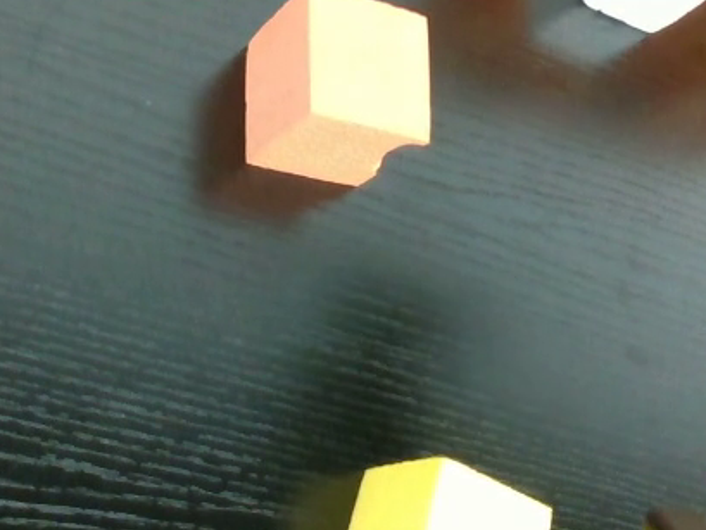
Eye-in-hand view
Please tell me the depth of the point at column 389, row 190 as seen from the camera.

Depth: 31.4 centimeters.

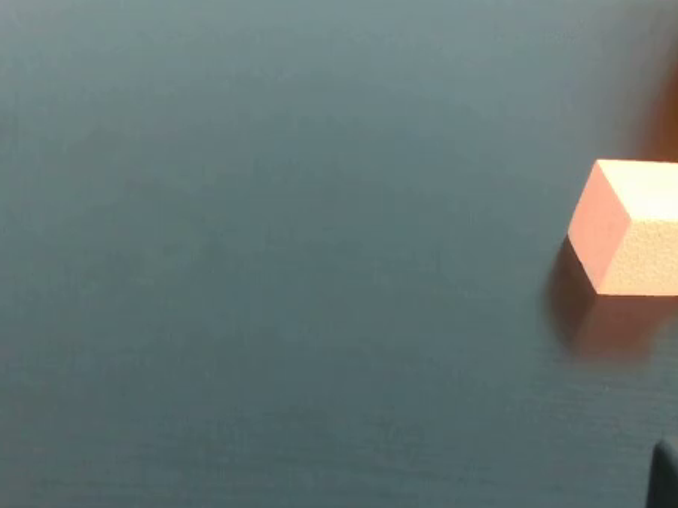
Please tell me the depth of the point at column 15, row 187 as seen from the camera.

Depth: 33.6 centimeters.

